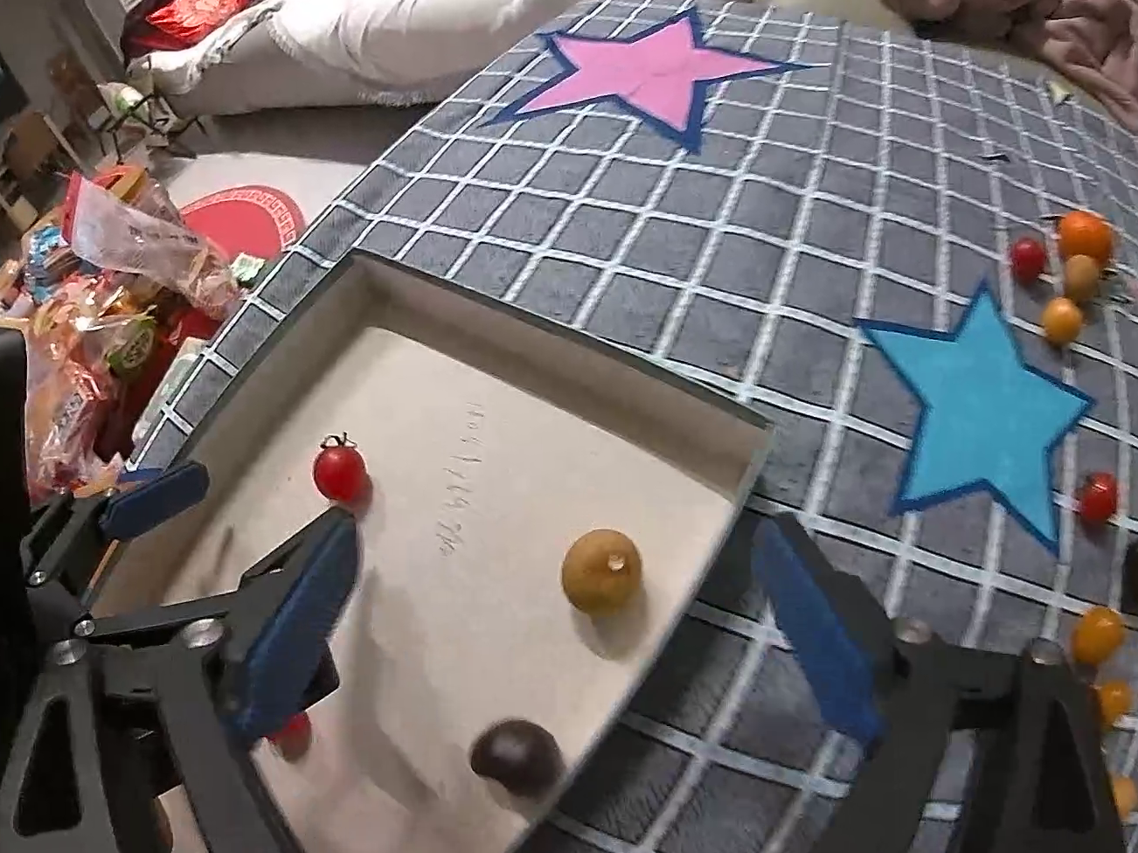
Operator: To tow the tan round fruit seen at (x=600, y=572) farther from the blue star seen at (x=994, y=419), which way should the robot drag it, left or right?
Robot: left
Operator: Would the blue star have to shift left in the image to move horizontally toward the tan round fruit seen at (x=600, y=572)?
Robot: yes
